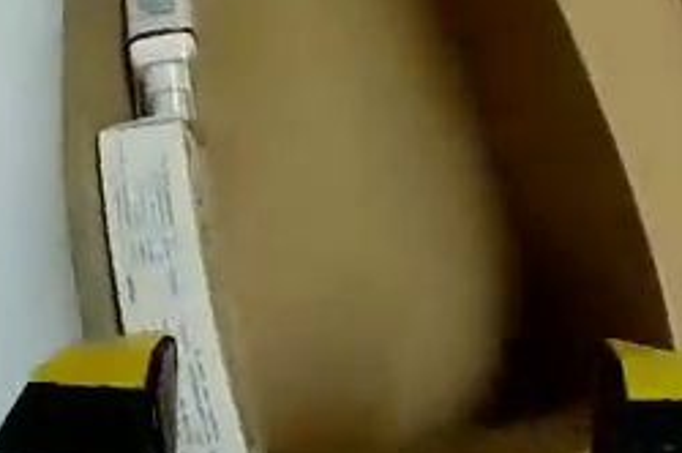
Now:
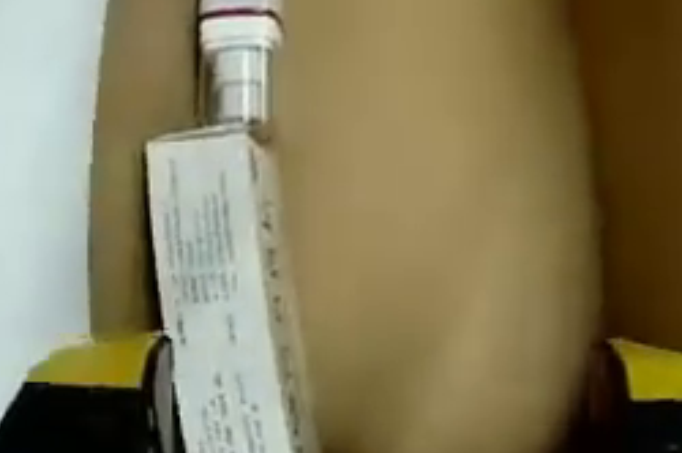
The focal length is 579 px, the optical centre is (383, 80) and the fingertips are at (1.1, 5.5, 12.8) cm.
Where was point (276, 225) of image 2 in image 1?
[208, 205]
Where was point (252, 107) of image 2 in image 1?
[181, 109]
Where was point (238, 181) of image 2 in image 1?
[176, 161]
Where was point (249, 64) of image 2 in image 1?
[175, 74]
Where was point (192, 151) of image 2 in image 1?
[137, 136]
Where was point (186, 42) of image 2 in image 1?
[119, 61]
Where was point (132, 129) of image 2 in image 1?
[83, 134]
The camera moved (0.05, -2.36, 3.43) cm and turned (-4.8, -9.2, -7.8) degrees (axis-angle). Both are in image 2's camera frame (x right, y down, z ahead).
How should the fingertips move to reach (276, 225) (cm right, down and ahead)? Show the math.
Match in image 1: (208, 205)
Lens distortion: small
With the camera's turn undone = (208, 205) rotated by (4.8, 9.2, 7.8) degrees = (296, 134)
Disparity in y = 134 - 225 = -91 px
Pixels from centre = 134 - 80 = 54 px
Depth = (focal length * move down - pixels from centre * move ahead) / disparity = (579 * (-2.36) - 54 * 3.43) / (-91) = (-1366.44 - 185.22) / (-91) = -1551.66 / (-91) = 17.1 cm
Right of the camera: about -3.3 cm
Down from the camera: about 4.4 cm
Offset = (right, down, depth) - fingertips = (-3.3, 4.4, 17.1) - (1.1, 5.5, 12.8) = (-4.4, -1.1, 4.3) cm
If I closed now, would that point be between the fingertips? no
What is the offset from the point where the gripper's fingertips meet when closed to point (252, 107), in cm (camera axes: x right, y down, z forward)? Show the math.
Match in image 1: (181, 109)
Lens distortion: small
With the camera's turn undone = (181, 109) rotated by (4.8, 9.2, 7.8) degrees = (281, 40)
Disparity in y = 40 - 107 = -67 px
Pixels from centre = 40 - 80 = -40 px
Depth = (focal length * move down - pixels from centre * move ahead) / disparity = (579 * (-2.36) - (-40) * 3.43) / (-67) = (-1366.44 - (-137.2)) / (-67) = -1229.24 / (-67) = 18.3 cm
Right of the camera = (x - centre x) * depth / focal length = (252 - 383) * 18.3 / 579 = -4.1 cm
Down from the camera = (y - centre y) * depth / focal length = (107 - 80) * 18.3 / 579 = 0.9 cm
Offset = (right, down, depth) - fingertips = (-4.1, 0.9, 18.3) - (1.1, 5.5, 12.8) = (-5.2, -4.6, 5.5) cm
If I closed now, would that point be between the fingertips? no
